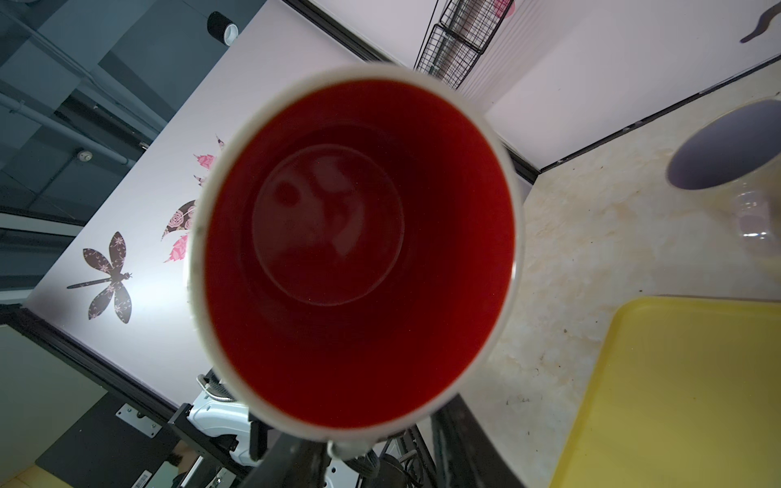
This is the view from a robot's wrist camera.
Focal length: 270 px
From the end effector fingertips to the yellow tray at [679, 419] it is thirteen inches.
